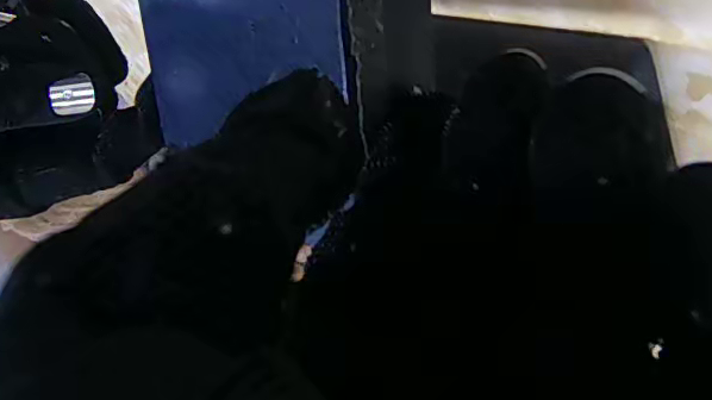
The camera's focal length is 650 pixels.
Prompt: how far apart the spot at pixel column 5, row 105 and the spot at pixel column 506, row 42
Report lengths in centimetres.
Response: About 18.4 cm

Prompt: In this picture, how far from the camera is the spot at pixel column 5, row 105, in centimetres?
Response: About 23.4 cm

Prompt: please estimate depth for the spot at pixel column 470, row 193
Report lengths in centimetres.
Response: About 11.0 cm

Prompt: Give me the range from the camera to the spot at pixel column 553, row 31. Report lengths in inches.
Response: About 9.1 in

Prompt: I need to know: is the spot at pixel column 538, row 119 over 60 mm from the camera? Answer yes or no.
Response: Yes

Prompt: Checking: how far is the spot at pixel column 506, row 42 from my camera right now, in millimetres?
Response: About 241 mm

